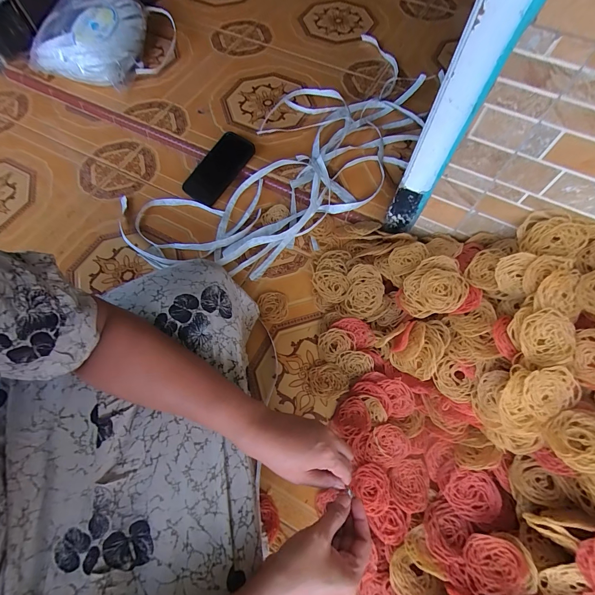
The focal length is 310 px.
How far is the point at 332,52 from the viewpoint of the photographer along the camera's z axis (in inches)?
33.88

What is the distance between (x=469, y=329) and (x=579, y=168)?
218 mm

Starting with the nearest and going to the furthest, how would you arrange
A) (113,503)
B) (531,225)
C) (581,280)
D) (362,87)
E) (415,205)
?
(113,503)
(581,280)
(531,225)
(415,205)
(362,87)

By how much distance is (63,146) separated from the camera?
720 mm

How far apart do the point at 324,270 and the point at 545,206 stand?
326 mm

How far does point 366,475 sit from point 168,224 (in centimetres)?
56.8

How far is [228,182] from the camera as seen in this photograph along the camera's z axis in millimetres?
669

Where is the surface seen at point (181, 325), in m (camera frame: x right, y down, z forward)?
(-0.148, 0.035, 0.400)

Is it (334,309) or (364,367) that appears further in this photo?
(334,309)

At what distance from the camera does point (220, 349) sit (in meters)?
0.416

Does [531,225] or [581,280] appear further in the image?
[531,225]

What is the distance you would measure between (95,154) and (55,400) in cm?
59.3

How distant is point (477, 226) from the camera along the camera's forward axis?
19.21 inches

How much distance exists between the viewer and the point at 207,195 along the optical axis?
66.2cm

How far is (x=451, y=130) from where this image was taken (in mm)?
412

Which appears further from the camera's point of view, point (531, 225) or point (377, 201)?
point (377, 201)

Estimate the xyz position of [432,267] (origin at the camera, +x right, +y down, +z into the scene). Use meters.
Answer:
(0.201, -0.044, 0.467)

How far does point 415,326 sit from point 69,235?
26.44 inches

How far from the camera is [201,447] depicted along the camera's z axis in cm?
37.4

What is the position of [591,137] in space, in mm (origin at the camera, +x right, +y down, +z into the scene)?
(306, -167, 326)

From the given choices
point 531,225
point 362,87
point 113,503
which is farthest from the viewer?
point 362,87

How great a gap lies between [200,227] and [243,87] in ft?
1.410

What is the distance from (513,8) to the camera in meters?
0.292
